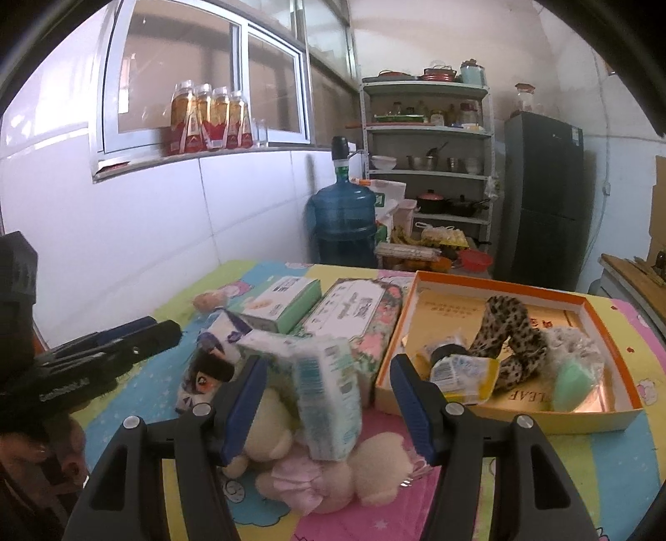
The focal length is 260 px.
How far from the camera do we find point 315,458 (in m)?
0.14

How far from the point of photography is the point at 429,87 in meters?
1.39

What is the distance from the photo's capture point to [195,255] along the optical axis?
1.687 feet

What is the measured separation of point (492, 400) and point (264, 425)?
0.653ft

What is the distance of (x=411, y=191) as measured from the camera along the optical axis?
2.04 meters

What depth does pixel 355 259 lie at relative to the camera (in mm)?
1083

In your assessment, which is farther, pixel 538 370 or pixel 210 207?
pixel 210 207

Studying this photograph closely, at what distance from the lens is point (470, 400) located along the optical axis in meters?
0.15

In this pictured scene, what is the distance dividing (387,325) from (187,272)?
1.493ft

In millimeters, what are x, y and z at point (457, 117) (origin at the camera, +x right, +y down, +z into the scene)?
(1075, -1464, 1587)

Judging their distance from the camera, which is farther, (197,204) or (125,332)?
(197,204)

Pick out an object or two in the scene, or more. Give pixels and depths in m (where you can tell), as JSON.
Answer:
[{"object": "water jug", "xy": [344, 221]}, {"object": "dark fridge", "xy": [541, 196]}, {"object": "orange-rimmed box", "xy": [616, 366]}, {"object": "leopard-print cloth", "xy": [516, 337], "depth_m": 0.184}, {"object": "green-and-white tissue pack", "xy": [329, 400], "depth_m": 0.135}, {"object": "green sponge", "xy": [575, 383]}]

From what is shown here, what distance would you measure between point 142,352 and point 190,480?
0.375ft

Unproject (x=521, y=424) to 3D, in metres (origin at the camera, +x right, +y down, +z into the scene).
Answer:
(0.064, 0.045, 0.059)

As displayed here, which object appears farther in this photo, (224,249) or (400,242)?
(400,242)

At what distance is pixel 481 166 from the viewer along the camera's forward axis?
5.660ft

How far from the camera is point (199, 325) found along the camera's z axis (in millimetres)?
347

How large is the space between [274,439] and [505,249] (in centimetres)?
221.2
